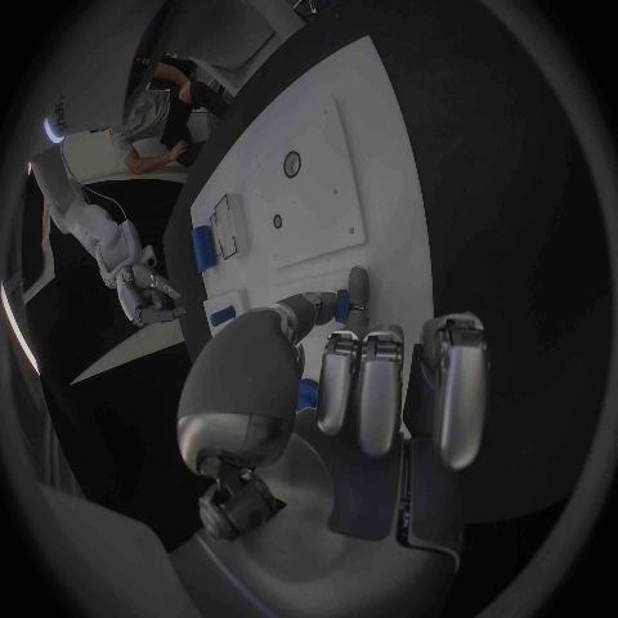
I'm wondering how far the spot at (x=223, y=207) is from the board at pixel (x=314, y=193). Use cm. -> about 13.8cm
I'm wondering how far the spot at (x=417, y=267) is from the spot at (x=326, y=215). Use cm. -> about 8.4cm
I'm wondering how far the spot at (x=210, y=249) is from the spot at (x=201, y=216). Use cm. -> about 7.5cm
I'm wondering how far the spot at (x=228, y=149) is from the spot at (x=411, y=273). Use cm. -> about 28.4cm
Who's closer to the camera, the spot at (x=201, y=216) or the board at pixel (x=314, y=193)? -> the board at pixel (x=314, y=193)
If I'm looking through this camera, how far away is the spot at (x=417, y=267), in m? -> about 0.123m
